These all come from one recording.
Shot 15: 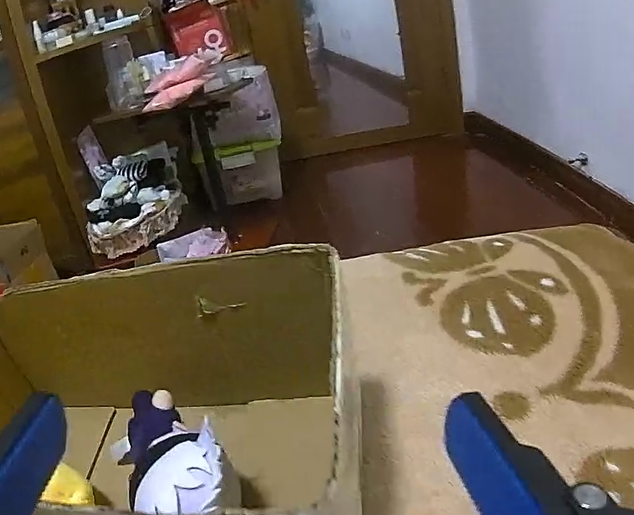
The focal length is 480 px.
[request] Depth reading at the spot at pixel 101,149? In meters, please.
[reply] ~1.42 metres.
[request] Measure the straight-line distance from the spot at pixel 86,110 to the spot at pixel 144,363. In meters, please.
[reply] ~1.33 metres.
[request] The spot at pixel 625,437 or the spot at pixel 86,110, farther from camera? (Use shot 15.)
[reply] The spot at pixel 86,110.
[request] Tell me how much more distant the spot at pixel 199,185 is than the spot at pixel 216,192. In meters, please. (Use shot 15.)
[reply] ~0.27 metres.
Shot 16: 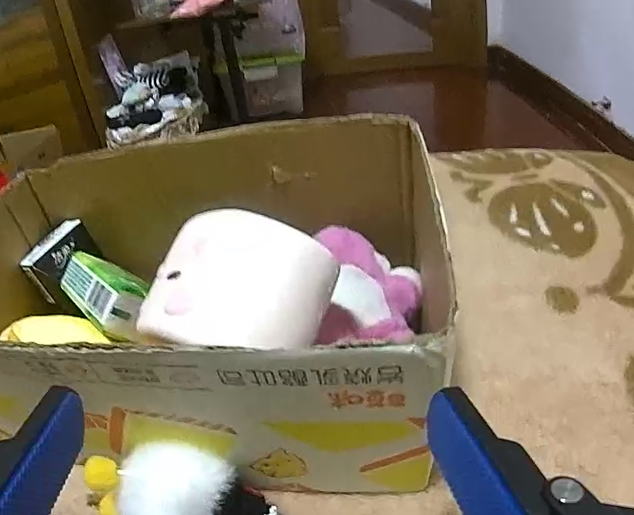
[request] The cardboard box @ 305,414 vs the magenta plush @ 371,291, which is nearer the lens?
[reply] The cardboard box.
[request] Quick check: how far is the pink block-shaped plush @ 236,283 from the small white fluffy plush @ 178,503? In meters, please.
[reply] ~0.09 metres.
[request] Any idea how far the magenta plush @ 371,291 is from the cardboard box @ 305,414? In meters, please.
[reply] ~0.08 metres.
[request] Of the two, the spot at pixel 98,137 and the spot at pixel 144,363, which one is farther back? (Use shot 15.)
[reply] The spot at pixel 98,137.
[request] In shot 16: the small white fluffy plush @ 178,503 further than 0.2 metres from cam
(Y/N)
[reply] N.
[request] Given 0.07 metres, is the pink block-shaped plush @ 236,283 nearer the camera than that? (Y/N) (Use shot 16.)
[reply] N.
